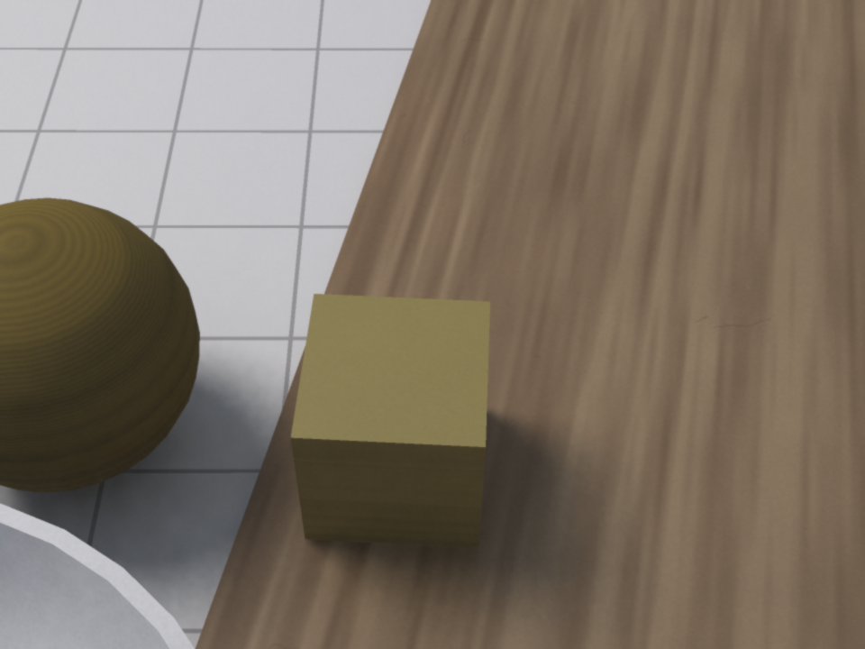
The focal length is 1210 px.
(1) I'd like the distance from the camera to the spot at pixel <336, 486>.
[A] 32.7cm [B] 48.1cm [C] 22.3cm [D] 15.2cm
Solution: [C] 22.3cm
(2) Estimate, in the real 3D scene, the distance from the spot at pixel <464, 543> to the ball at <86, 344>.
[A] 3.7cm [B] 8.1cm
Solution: [B] 8.1cm
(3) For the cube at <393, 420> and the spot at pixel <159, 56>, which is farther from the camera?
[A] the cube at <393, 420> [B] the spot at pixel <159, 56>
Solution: [B] the spot at pixel <159, 56>
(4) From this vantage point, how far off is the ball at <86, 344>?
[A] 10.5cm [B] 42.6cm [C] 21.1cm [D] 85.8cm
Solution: [C] 21.1cm
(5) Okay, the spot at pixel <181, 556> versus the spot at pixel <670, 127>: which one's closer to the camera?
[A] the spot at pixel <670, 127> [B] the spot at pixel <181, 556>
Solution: [B] the spot at pixel <181, 556>
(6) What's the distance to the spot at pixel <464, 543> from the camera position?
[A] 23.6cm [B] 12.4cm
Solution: [A] 23.6cm
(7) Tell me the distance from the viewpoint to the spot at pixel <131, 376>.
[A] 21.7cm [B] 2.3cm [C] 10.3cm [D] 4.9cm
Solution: [A] 21.7cm
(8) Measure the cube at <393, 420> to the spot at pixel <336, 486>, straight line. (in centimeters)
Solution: 1.9cm
